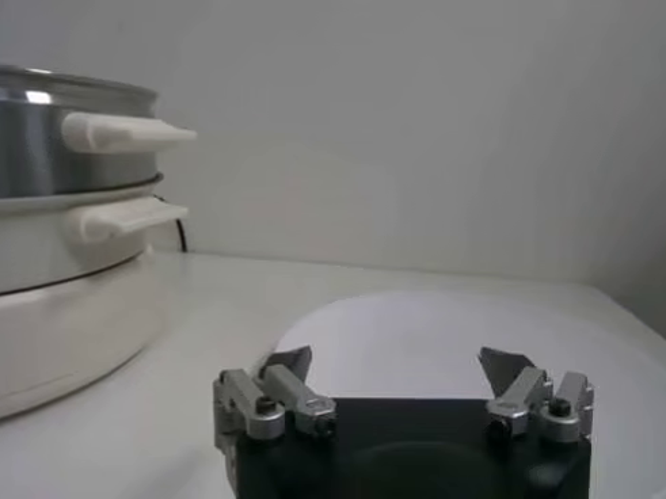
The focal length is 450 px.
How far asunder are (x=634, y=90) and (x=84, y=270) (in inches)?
26.88

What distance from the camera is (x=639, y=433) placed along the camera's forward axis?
0.958ft

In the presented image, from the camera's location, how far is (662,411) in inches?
11.80

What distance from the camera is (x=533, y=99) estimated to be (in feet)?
1.96

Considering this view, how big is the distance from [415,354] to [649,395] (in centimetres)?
19.3

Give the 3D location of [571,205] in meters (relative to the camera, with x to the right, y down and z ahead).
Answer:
(0.355, -0.066, 0.627)

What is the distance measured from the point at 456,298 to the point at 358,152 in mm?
270

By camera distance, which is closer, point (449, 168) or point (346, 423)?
point (346, 423)

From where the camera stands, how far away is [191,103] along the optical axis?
0.67 metres

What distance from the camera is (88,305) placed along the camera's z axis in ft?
1.09

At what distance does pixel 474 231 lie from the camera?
2.152 ft

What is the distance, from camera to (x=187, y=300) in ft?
1.75

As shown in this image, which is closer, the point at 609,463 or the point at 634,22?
the point at 609,463

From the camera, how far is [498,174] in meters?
0.63

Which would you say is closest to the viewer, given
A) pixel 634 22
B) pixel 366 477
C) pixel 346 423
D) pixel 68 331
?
pixel 366 477

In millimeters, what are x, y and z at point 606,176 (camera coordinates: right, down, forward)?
(400, -106, 610)

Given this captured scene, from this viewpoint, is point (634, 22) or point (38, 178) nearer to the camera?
point (38, 178)

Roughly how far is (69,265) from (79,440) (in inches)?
4.50

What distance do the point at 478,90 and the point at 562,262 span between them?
11.38 inches

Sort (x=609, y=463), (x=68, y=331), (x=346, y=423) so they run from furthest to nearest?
(x=68, y=331), (x=609, y=463), (x=346, y=423)

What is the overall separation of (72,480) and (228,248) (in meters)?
0.47

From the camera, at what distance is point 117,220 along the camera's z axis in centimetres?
30.8

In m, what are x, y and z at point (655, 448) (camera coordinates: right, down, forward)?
(0.212, 0.131, 0.270)
